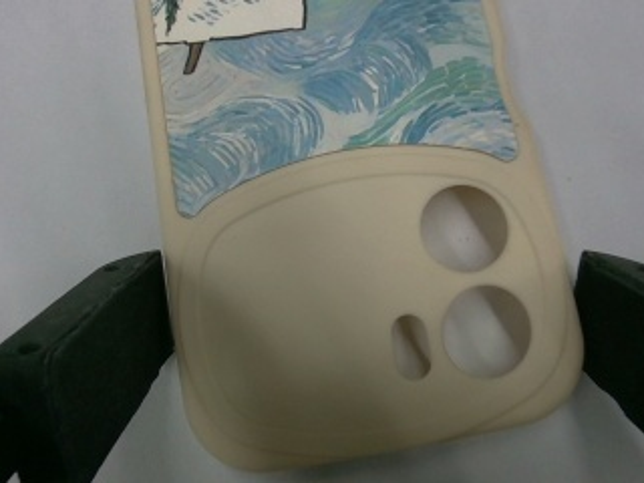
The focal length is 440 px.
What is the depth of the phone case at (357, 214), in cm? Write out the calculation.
Physical span: about 8.0 cm
Edges: (164, 241), (543, 190)
Span in pixels = sqrt((543 - 164)^2 + (241 - 190)^2) = 382 px
Depth = focal length * physical span / span in pixels = 440 * 8.0 / 382 = 9.2 cm
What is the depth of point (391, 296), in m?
0.090
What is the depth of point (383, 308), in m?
0.090
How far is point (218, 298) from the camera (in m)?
0.092
